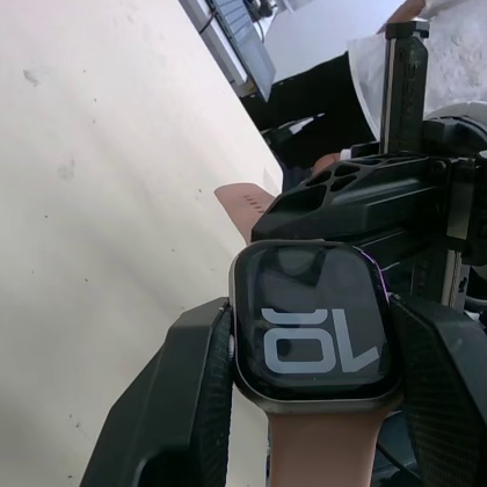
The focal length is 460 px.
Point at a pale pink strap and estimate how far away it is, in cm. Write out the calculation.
Position in the image: (320, 452)
Edges: (269, 475), (370, 477)
Size in the image = sqrt((370 - 269)**2 + (477 - 475)**2) = 101 px
Physical size ~ 2.2 cm
Depth = focal length * physical size / size in the image = 460 * 2.2 / 101 = 10.0 cm
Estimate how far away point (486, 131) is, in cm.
15.4
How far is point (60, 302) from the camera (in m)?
0.20
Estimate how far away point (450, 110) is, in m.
0.17
